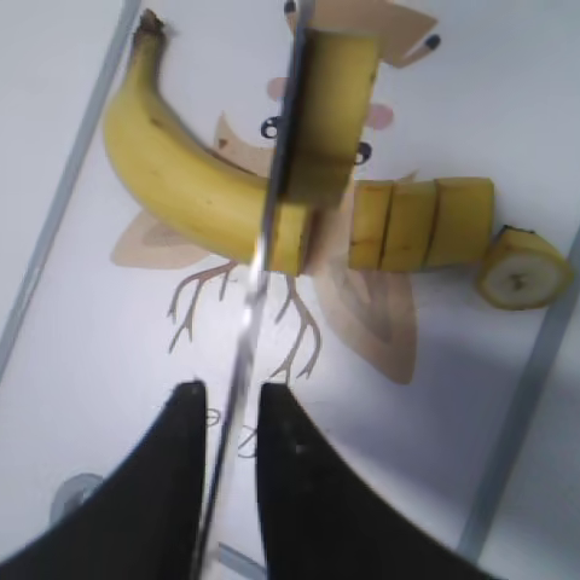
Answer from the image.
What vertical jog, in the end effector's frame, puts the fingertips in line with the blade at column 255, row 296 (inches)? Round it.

1 down

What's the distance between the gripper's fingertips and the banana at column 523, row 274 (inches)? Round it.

5

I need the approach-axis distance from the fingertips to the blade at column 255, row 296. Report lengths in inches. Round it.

5

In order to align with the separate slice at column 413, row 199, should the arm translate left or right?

right

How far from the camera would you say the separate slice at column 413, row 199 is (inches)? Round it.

8

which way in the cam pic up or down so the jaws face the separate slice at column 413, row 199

up

